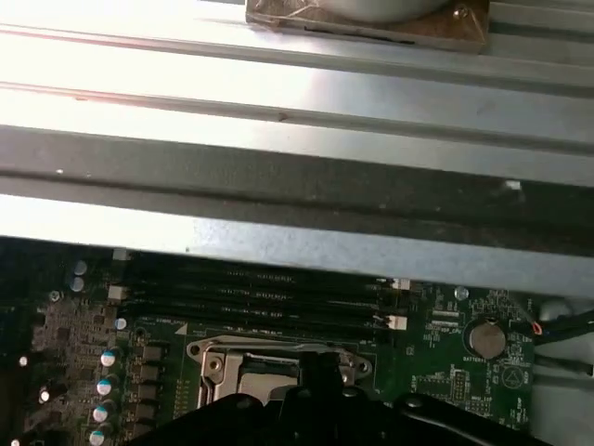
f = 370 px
Prompt: How do the socket at pixel (251, 367) and point (114, 126) compare, which is closer to the camera?
Response: That's the socket at pixel (251, 367).

Prompt: Of point (315, 387) and point (264, 392), which has the smaller depth?
Response: Point (315, 387) is nearer.

Prompt: When you look at this picture and think about how far things are from the camera, which would you say is nearer, point (375, 16) or point (147, 417)?
Response: Should be point (147, 417).

Prompt: Do you think point (436, 323) or point (380, 88) is closer to the camera?
Response: I'd say point (436, 323).

